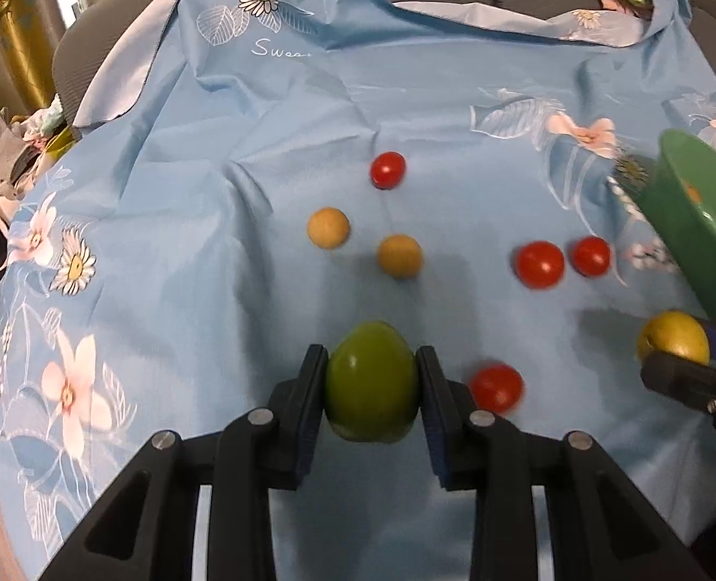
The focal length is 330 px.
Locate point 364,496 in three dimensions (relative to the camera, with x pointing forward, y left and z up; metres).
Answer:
(0.137, -0.002, -0.100)

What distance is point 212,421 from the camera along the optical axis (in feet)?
0.501

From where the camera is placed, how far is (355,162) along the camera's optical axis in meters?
0.229

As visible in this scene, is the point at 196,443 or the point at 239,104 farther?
the point at 239,104

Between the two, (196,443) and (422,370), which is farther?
(422,370)

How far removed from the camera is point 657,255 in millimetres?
159

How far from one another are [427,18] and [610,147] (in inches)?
13.62

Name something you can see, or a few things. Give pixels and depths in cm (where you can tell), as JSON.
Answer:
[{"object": "yellow-green fruit", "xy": [672, 338]}, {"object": "blue flowered cloth", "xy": [213, 147], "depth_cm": 25.7}, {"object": "green fruit", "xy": [371, 389], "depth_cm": 9.5}]

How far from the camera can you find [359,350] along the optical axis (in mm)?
101

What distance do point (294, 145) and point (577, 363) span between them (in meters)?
0.238

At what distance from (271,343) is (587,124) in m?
0.366

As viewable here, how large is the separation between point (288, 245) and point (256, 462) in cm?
16.1

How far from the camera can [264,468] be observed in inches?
2.65

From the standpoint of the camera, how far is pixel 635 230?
0.172 meters

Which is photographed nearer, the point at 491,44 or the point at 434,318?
the point at 434,318

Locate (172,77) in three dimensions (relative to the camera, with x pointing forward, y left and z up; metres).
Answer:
(0.315, 0.251, 0.274)

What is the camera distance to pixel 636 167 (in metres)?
0.242

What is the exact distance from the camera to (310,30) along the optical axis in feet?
1.138
